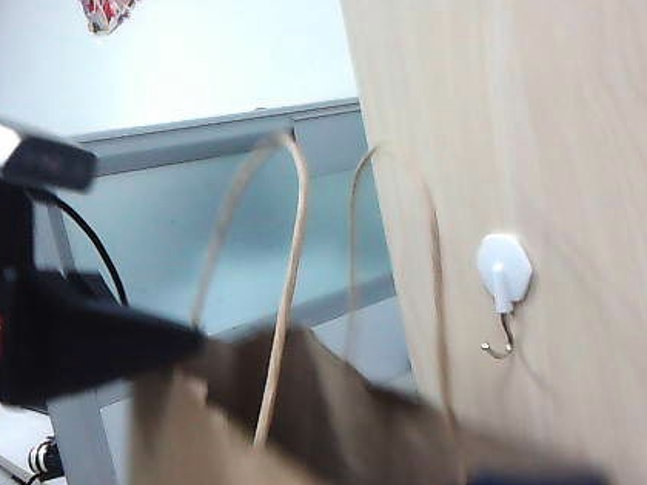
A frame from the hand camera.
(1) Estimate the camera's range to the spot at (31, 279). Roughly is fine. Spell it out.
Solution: Thirty centimetres.
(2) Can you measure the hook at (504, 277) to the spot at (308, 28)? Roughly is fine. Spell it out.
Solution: One hundred twenty-one centimetres.
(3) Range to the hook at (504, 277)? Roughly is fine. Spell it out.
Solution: Thirty centimetres.
